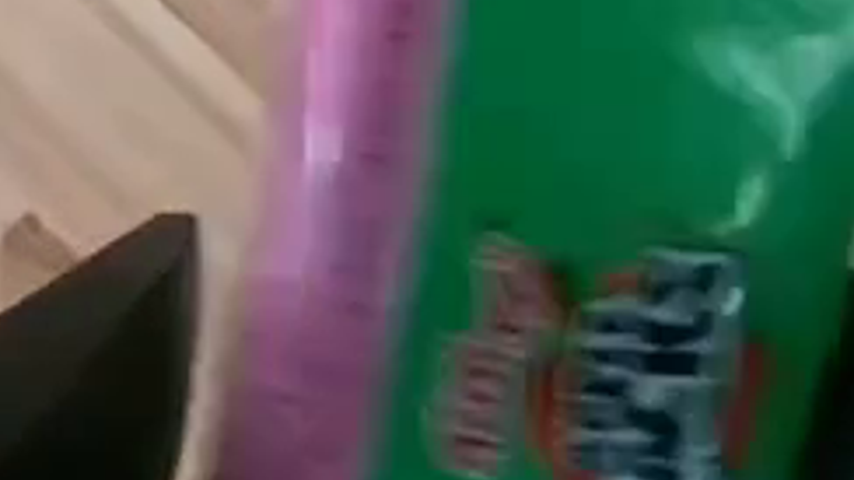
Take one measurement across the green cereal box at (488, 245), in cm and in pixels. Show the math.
True size ≈ 4.1 cm
Endpoints: (267, 214), (846, 296)
Apparent size = √((846 − 267)² + (296 − 214)²) = 585 px
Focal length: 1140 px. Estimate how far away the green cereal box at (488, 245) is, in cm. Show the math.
Depth = focal length × true size / apparent size = 1140 × 4.1 / 585 = 8.0 cm
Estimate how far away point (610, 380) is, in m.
0.078
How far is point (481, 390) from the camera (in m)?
0.079
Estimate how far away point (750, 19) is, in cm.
7.5
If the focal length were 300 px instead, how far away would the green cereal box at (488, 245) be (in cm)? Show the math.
Depth = focal length × true size / apparent size = 300 × 4.1 / 585 = 2.1 cm
